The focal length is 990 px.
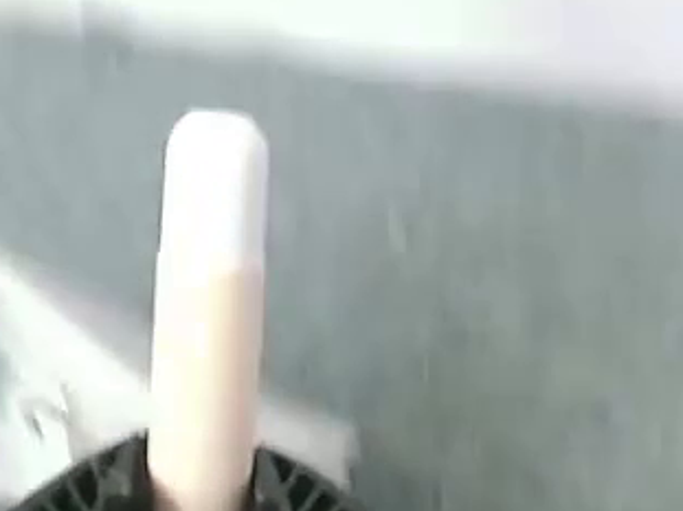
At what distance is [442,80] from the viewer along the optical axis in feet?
1.687

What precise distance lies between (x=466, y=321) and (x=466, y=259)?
35mm

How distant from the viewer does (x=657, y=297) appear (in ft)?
1.296

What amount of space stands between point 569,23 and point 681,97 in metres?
0.064

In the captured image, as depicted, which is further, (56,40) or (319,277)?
(56,40)

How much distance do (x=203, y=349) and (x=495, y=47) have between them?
1.277 ft

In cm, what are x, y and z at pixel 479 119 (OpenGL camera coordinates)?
(6.7, 6.6, -49.2)

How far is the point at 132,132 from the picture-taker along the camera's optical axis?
535mm

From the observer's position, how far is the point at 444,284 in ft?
1.370

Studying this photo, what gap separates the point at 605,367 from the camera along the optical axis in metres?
0.373

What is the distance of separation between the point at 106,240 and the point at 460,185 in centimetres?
17.1

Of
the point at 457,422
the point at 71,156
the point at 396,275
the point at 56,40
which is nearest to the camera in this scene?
the point at 457,422

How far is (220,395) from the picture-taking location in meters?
0.119

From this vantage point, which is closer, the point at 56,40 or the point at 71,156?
the point at 71,156

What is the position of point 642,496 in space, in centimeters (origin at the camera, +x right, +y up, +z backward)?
(9.8, -7.9, -33.2)

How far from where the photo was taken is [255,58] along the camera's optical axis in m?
0.554

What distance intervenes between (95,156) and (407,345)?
8.74 inches

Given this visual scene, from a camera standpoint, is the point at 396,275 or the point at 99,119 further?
the point at 99,119

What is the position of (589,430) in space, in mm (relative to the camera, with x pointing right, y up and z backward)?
(87, -62, -354)

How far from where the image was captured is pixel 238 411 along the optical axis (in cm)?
12.0

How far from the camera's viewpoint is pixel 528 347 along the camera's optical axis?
387 mm

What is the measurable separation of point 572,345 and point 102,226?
233mm

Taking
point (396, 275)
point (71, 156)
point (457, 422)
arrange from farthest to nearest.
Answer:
point (71, 156)
point (396, 275)
point (457, 422)
